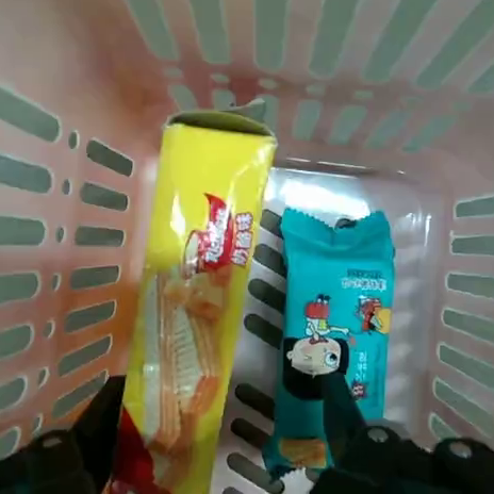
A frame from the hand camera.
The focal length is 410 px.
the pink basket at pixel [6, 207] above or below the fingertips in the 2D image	above
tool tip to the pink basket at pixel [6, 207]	0.097 m
